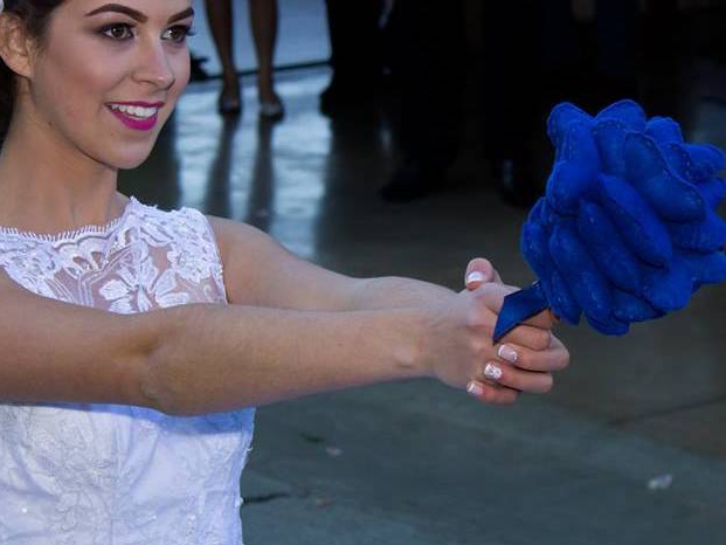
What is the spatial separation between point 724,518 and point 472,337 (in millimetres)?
3147

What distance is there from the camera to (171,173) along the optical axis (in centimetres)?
875

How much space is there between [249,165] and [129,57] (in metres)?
6.45

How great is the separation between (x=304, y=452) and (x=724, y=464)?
4.03ft

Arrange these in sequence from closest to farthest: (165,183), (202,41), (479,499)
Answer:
(479,499) < (165,183) < (202,41)

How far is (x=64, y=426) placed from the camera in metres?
2.47

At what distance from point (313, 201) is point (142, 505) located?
19.0 feet

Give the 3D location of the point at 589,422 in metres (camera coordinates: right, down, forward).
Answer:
(0.69, 0.46, 5.64)

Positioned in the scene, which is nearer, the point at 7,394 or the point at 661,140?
the point at 661,140

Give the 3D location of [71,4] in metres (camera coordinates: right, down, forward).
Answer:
(-0.40, -0.37, 2.52)

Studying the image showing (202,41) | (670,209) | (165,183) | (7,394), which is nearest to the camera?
(670,209)

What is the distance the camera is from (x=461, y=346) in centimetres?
199

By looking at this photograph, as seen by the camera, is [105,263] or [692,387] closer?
[105,263]

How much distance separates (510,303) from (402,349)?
5.6 inches

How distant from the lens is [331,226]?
7.83 metres

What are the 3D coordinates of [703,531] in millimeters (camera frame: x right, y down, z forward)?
(897, 683, 4878)

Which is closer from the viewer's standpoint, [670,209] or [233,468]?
[670,209]

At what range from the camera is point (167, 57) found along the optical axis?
2510mm

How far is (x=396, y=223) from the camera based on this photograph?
7.85 metres

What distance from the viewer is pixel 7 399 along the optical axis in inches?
91.8

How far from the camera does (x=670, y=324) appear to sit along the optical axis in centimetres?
660

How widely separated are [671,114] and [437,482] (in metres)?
5.06

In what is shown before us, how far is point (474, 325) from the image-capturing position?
1.98 metres
